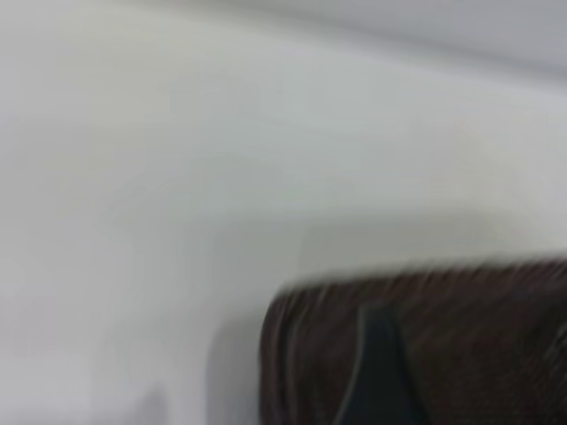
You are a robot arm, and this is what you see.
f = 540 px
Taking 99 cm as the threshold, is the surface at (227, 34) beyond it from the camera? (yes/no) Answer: no
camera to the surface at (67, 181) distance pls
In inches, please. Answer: 13.8 in
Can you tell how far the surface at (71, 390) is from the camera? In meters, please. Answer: 0.309 m
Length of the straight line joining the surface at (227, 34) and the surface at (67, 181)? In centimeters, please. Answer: 17.7 cm
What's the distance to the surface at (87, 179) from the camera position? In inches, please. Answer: 13.9 in
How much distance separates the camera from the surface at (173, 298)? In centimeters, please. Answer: 34.5 cm
